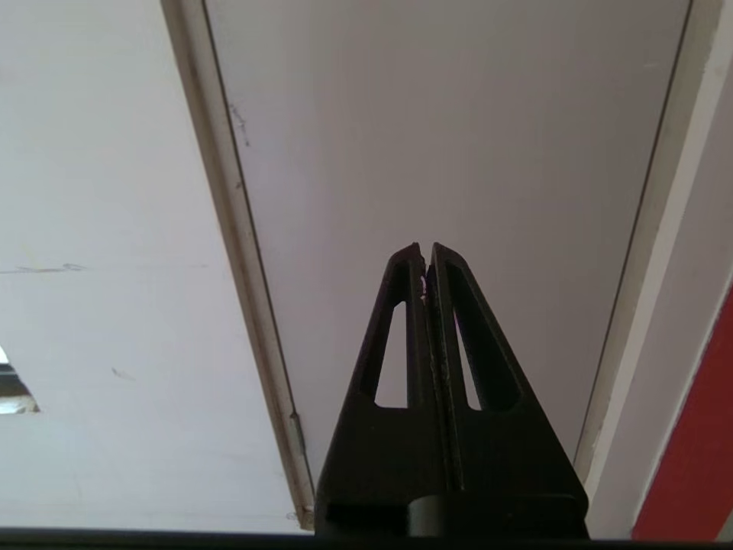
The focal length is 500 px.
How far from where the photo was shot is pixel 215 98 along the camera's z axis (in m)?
0.597

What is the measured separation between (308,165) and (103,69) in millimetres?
246

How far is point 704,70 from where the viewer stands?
52.8 cm

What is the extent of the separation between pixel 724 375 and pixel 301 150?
62.7 centimetres

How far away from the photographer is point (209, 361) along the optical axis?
0.792 metres

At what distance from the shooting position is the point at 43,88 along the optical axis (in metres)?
0.576

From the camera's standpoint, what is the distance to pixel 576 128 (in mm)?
579

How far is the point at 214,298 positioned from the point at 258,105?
0.922 ft

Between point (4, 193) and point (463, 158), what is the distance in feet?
1.935

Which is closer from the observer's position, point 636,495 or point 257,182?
point 257,182

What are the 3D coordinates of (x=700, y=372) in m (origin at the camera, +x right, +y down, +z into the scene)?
(0.482, 0.140, 0.698)

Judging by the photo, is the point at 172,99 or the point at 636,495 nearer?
the point at 172,99

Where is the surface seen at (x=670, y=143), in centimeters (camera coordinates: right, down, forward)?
(36.0, -15.6, 57.7)

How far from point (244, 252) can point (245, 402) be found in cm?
27.9

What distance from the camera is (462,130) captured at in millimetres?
592

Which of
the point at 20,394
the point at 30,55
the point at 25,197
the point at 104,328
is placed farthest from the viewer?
the point at 20,394

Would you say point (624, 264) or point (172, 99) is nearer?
point (172, 99)

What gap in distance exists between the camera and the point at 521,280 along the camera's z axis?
70.1 centimetres

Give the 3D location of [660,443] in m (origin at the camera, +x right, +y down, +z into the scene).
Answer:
(0.487, 0.280, 0.804)

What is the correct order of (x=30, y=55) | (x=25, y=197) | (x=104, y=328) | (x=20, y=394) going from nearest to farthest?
(x=30, y=55)
(x=25, y=197)
(x=104, y=328)
(x=20, y=394)

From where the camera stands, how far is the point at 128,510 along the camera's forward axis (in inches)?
41.67

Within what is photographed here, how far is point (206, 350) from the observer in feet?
2.553

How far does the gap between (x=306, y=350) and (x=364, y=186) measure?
0.988ft
